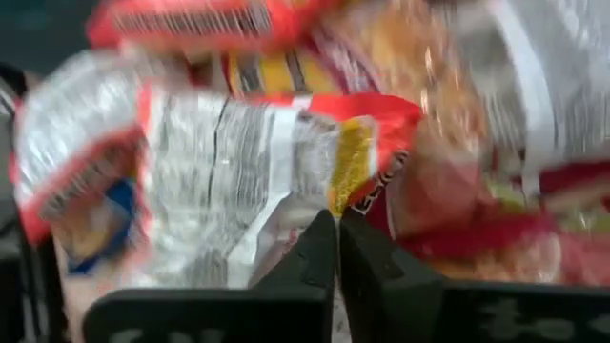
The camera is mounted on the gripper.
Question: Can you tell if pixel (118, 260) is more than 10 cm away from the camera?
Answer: yes

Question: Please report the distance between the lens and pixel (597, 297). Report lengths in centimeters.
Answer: 3 cm

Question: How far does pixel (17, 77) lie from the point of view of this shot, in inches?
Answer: 15 in

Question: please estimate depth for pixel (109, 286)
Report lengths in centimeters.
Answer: 21 cm

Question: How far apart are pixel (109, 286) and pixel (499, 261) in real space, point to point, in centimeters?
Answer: 24 cm

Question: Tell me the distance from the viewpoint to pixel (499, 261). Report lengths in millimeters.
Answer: 125 mm

